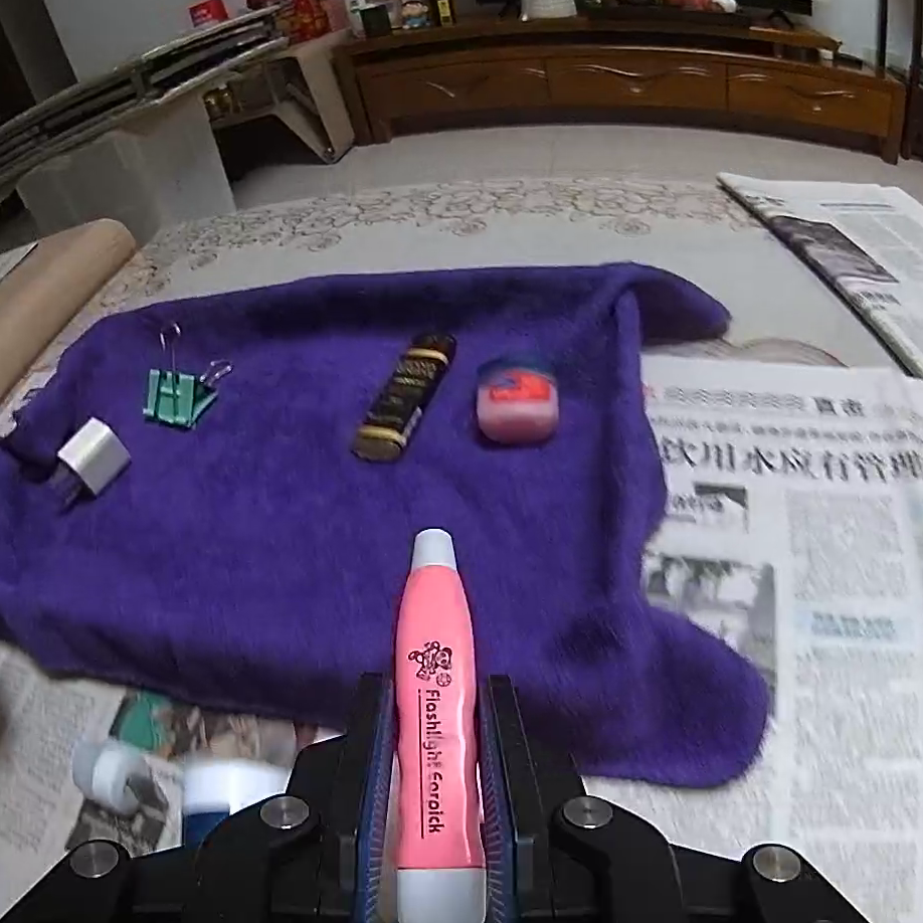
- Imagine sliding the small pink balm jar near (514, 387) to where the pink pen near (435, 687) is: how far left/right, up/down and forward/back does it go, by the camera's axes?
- 0.032 meters to the left; 0.088 meters down; 0.135 meters back
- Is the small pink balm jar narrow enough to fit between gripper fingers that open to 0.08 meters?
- Yes
